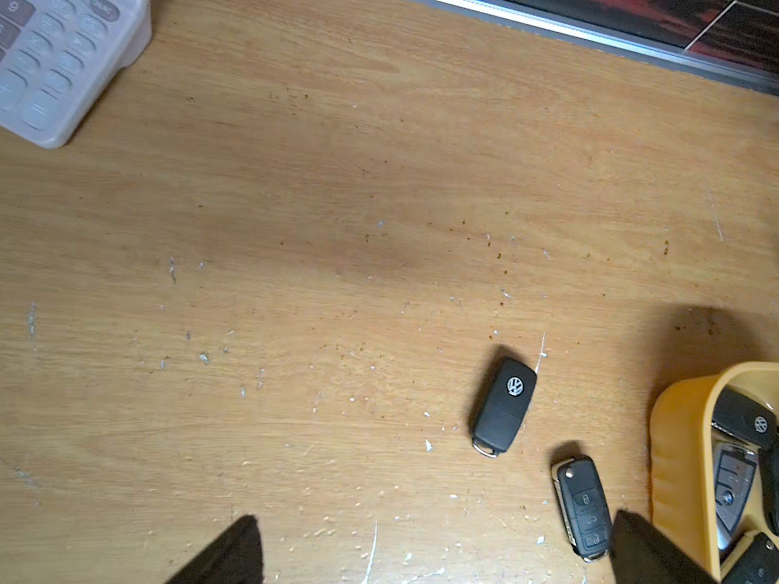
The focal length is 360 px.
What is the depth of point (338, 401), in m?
0.259
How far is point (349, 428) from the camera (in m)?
0.257
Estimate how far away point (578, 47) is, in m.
0.362
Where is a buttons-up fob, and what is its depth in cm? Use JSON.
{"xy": [754, 565], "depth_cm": 28.3}
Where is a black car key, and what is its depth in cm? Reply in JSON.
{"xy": [575, 474], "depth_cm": 26.7}
